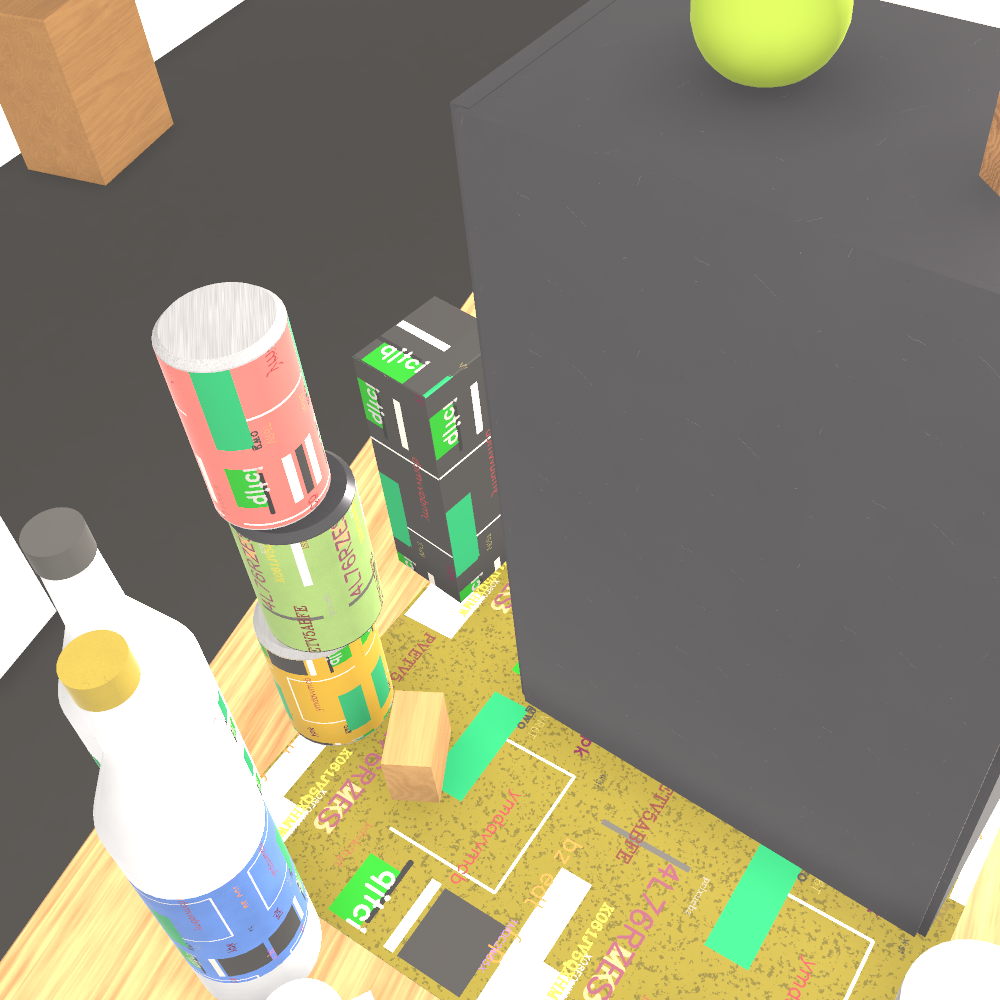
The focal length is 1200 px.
(1) How far is the bottle at (191, 830) from where the picture was taken? (Unit: cm) Just the number.
Solution: 55.4
(2) Would you say the spot at (162, 142) is behind the can at (244, 403), depth-wise, from the camera's view? Write 1 for yes and 0 for no.
Solution: 1
(3) Identify the one closer to the camera: the spot at (17, 849) or the box at (434, 446).
Solution: box at (434, 446)
(4) Check: the spot at (790, 679) nearer than 40 centimetres to camera? Write 1 for yes and 0 for no.
Solution: 0
(5) Can you measure the block at (416, 746) to the box at (434, 446)? (Unit: cm) Just the number.
Solution: 18.9
(6) How far away from the viewer does the block at (416, 746) sit? (Unit: cm) Just the number.
Solution: 75.0
(7) Tell me how far into the scene the spot at (283, 573) sits, measured from the camera. (Unit: cm) Just the number.
Solution: 66.4
